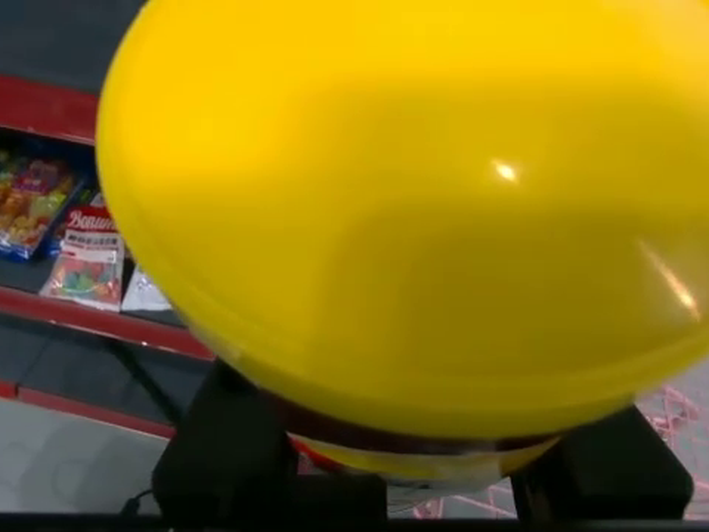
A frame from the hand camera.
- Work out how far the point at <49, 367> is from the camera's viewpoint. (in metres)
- 1.077 metres
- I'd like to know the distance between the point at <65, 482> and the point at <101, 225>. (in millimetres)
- 618 millimetres
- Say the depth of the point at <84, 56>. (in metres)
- 0.399 metres
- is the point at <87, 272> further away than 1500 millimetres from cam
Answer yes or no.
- No
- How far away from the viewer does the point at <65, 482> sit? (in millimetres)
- 1017 millimetres
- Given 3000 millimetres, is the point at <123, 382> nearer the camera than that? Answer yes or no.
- Yes
